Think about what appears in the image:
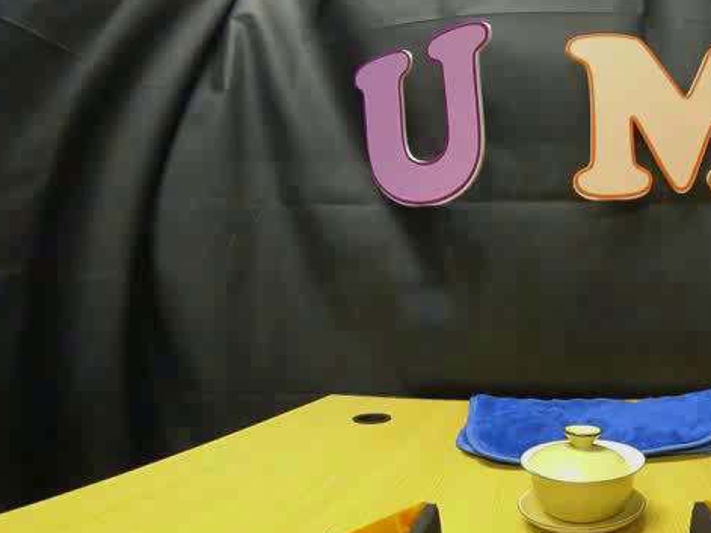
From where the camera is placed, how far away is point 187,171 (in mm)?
840

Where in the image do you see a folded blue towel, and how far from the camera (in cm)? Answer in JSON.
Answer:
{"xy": [613, 420], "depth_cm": 41.6}

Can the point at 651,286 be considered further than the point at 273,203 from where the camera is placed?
No

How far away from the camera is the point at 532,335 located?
0.673 metres

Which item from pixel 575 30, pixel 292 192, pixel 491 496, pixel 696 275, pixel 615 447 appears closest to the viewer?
pixel 615 447

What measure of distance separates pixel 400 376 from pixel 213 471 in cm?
39.2

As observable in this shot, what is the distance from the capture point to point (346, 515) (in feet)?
1.091

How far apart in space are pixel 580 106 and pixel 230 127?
24.33 inches

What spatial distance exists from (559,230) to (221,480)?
0.572 m

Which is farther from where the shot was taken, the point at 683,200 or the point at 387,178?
the point at 387,178

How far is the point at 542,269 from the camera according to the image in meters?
0.662

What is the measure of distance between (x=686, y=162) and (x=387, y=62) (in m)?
0.537

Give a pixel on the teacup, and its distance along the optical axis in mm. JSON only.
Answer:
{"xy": [581, 488], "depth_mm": 239}

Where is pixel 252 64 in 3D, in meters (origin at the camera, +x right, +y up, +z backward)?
(-0.244, 0.442, -0.884)

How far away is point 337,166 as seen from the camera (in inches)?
32.44

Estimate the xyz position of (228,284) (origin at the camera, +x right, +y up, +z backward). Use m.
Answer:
(-0.229, -0.031, -0.839)

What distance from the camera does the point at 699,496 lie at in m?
0.252

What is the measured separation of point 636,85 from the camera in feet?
1.971

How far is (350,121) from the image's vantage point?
2.712ft
